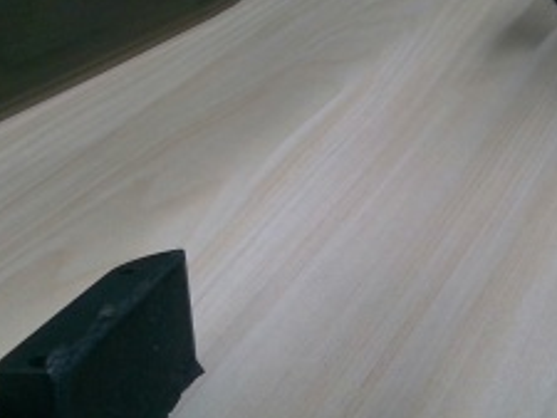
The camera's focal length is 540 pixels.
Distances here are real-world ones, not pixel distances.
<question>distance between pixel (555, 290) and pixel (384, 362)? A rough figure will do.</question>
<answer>6 cm.</answer>
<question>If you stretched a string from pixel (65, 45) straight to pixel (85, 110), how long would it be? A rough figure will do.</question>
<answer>3 cm.</answer>
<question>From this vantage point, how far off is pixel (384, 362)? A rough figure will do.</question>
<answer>15 cm.</answer>
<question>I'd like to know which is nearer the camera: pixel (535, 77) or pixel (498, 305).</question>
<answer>Pixel (498, 305).</answer>
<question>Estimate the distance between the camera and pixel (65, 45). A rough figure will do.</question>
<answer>24 cm.</answer>
